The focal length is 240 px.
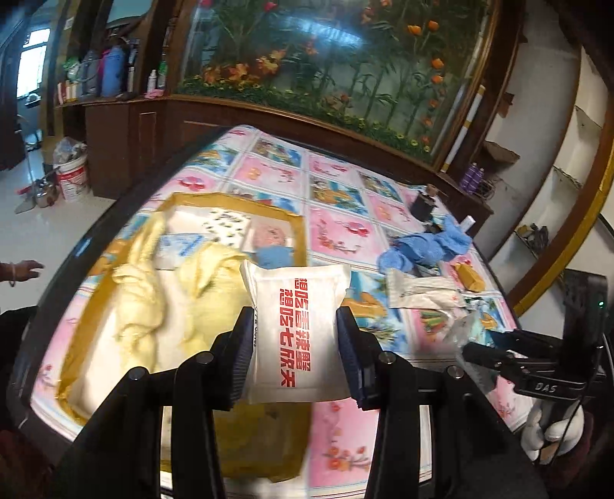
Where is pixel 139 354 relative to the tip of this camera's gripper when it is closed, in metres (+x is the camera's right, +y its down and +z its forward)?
(-0.121, 0.045, 0.012)

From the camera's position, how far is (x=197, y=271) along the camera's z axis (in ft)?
0.644

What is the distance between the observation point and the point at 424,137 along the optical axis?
1.291 metres

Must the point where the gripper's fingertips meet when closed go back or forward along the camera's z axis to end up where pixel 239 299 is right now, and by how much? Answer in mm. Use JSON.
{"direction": "forward", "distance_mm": 54}

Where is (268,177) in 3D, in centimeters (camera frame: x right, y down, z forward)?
(-5.4, -15.2, 46.8)

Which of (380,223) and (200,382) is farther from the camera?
(380,223)

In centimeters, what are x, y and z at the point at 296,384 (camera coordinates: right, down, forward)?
(0.1, 6.2, 9.8)

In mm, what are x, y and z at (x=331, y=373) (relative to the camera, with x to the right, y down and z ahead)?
(17, 57, 100)

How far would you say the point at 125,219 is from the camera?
0.889 feet

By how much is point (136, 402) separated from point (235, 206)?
0.281m

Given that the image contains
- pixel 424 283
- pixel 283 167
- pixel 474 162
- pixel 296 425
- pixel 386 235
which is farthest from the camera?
pixel 474 162

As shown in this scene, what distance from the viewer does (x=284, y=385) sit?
0.098 m

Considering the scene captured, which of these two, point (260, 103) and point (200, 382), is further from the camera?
point (260, 103)

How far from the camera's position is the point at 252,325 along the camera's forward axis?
0.343ft

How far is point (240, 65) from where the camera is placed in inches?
39.66

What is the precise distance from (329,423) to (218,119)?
1.450m

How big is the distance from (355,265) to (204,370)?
30.1 cm

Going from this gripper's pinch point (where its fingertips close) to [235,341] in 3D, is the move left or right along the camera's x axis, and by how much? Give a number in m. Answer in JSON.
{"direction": "left", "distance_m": 0.023}

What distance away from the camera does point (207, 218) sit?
11.26 inches

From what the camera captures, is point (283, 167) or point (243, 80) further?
point (243, 80)

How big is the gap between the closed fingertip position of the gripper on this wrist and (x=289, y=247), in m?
0.155

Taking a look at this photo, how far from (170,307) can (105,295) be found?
0.222ft

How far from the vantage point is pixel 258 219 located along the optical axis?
1.014 feet

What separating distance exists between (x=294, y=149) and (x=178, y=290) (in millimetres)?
551

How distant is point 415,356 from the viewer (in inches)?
9.70

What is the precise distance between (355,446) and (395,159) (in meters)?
1.516

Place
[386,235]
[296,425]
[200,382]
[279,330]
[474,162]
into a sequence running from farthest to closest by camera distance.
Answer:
[474,162] → [386,235] → [296,425] → [279,330] → [200,382]
